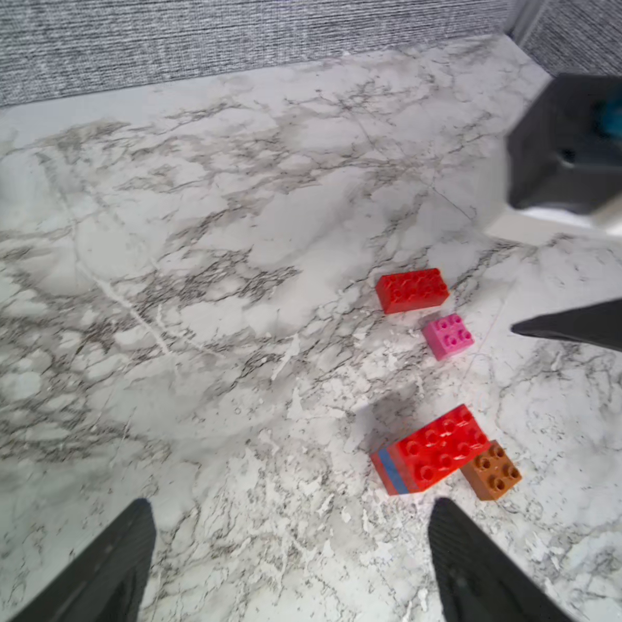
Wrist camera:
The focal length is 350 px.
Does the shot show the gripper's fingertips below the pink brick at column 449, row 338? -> Yes.
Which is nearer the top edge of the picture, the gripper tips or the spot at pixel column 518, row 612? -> The gripper tips.
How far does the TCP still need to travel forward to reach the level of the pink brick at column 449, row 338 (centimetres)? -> 20.1 centimeters.
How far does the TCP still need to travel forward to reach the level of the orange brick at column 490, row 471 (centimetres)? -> 12.4 centimeters.
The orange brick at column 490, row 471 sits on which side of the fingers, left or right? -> Right.
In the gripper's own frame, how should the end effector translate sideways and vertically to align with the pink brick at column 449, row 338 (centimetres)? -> Right: 14.3 centimeters / down: 6.5 centimeters.
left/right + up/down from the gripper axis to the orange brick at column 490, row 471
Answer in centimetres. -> Right: 15.6 centimeters / down: 13.0 centimeters.
